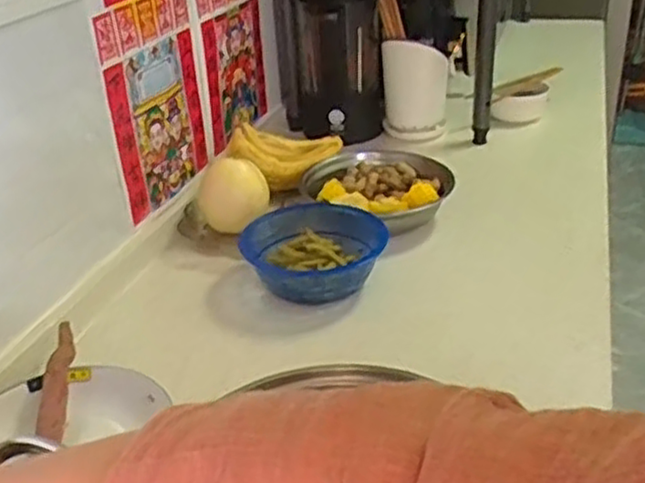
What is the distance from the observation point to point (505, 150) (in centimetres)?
120.8

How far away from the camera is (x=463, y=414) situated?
0.638 feet

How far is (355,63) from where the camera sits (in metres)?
1.269

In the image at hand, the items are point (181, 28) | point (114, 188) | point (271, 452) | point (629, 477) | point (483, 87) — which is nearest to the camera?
point (629, 477)

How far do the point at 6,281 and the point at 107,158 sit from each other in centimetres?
20.6

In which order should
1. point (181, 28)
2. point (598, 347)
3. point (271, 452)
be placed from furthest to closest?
point (181, 28)
point (598, 347)
point (271, 452)

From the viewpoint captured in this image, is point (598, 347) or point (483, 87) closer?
point (598, 347)

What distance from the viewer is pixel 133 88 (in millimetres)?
921

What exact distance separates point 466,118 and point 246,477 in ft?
4.334

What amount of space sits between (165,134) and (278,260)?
250 millimetres

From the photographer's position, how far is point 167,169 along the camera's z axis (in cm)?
101.3

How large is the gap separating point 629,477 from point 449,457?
0.043m

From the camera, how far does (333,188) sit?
105.3 cm

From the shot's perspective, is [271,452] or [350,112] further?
[350,112]

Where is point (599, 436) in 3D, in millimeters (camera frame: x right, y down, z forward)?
(68, 48, 178)

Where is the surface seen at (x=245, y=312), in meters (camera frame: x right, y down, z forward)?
(-0.091, 0.084, 0.860)

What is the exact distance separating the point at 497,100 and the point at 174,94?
24.83 inches

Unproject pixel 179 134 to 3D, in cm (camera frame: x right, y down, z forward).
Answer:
(-20.4, -15.3, 103.5)

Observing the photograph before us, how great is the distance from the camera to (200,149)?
109.7 cm

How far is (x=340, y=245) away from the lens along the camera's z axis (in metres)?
0.965

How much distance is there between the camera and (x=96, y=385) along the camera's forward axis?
71.2 cm

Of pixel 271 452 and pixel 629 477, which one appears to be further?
pixel 271 452

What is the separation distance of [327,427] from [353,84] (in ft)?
3.691
